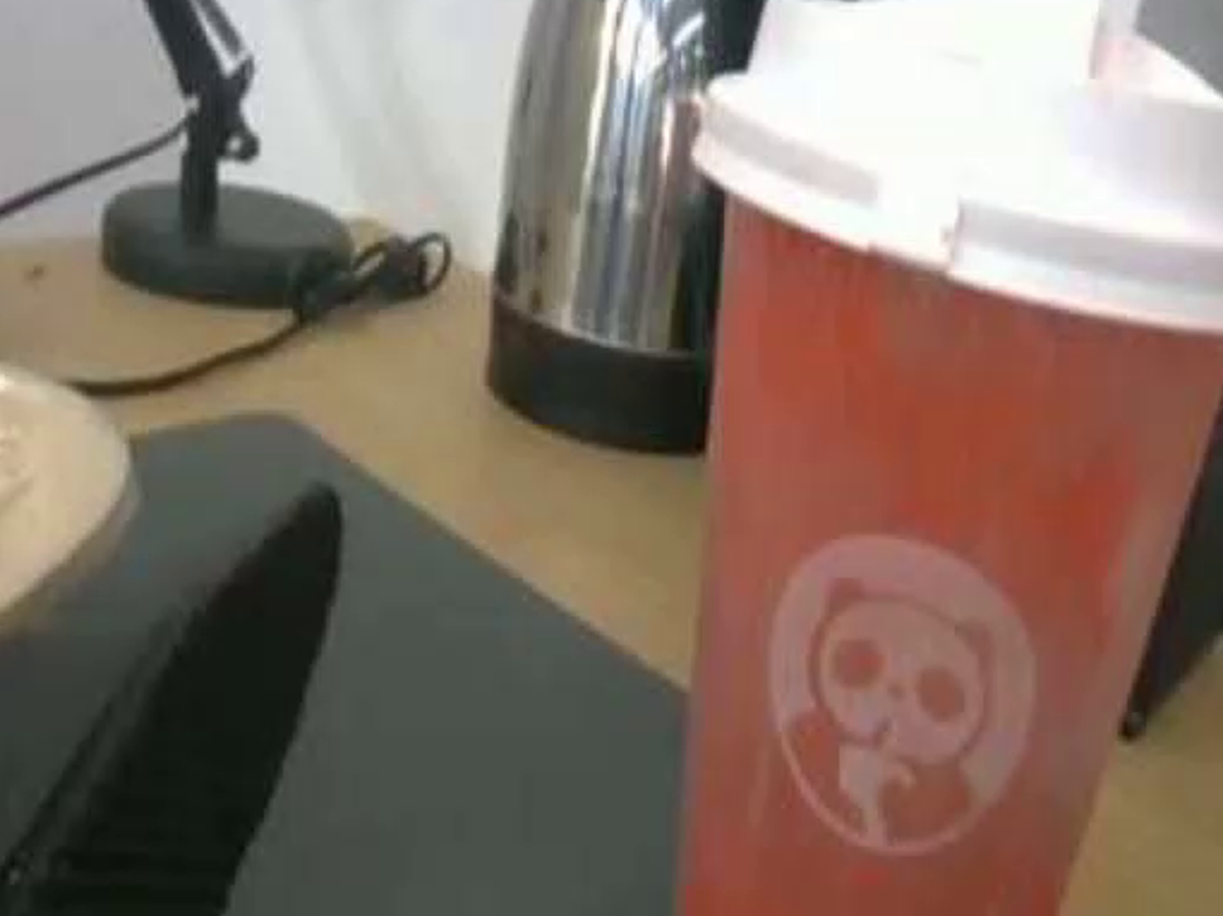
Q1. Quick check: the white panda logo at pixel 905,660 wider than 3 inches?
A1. nope

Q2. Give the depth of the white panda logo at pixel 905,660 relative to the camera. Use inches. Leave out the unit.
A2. 6.3

